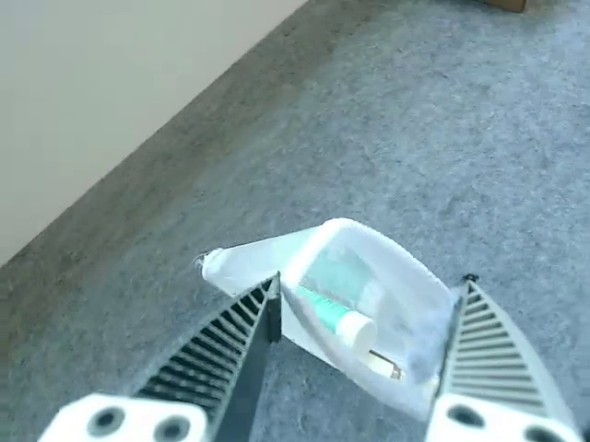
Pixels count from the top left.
Which of point [318, 16] and point [75, 243] is at the greater distance from the camera? Point [318, 16].
Depth-wise, which is further back, point [528, 361] or point [70, 135]? Point [70, 135].
Does the camera see point [120, 403] from a shorter distance than point [199, 360]? (yes/no) Yes.
